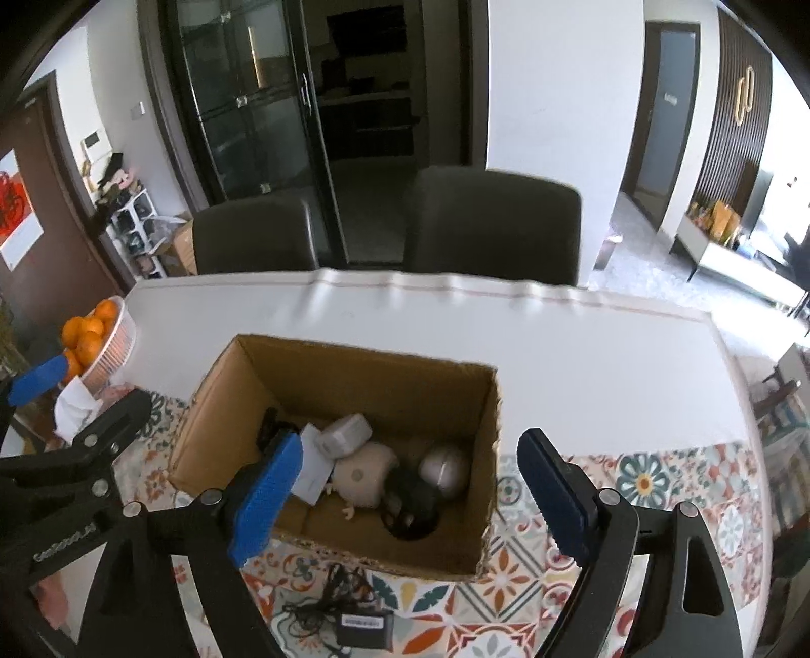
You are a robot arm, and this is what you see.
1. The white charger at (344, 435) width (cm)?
I'd estimate 3.7 cm.
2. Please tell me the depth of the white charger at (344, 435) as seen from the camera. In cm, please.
The depth is 29.7 cm.
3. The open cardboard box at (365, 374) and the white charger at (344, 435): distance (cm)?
I get 8.3 cm.
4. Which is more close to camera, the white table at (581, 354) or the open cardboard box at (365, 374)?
The open cardboard box sits closer.
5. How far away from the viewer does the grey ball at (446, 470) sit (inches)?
Estimated at 11.2 in.
